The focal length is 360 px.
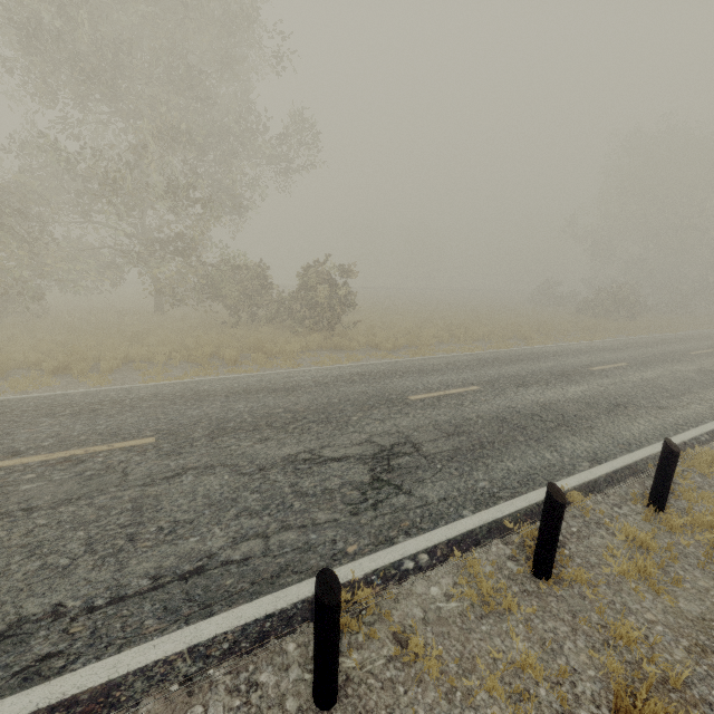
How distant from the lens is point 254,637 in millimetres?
3023

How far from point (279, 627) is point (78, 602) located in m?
1.78

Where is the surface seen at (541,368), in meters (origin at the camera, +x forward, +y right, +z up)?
(11.59, 5.99, -0.38)

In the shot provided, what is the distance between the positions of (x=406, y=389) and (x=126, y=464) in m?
5.96

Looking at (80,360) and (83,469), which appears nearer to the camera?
(83,469)

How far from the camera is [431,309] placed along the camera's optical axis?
28.1 metres

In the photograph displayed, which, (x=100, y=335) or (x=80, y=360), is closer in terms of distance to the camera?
(x=80, y=360)

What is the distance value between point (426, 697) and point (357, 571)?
3.72 feet

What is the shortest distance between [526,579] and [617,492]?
2.68 meters

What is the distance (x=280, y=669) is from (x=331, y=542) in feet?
4.11

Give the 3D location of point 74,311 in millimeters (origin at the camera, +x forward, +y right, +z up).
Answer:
(18766, -14866, 2375)

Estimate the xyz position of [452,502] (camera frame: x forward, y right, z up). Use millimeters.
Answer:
(4766, 1273, -1943)

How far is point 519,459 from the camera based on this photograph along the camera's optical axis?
593cm

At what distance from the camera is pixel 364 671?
9.45 feet

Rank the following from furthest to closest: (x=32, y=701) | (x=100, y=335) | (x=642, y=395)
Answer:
(x=100, y=335) → (x=642, y=395) → (x=32, y=701)

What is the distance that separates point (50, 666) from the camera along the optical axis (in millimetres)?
2666

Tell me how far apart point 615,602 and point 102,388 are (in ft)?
32.9

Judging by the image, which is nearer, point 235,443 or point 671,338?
point 235,443

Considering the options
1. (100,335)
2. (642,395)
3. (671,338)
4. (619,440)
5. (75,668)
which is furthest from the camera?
(671,338)

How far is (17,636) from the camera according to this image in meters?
2.84

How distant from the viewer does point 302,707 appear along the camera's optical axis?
263cm

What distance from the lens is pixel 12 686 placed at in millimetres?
2535

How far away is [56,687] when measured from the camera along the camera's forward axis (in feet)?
8.36
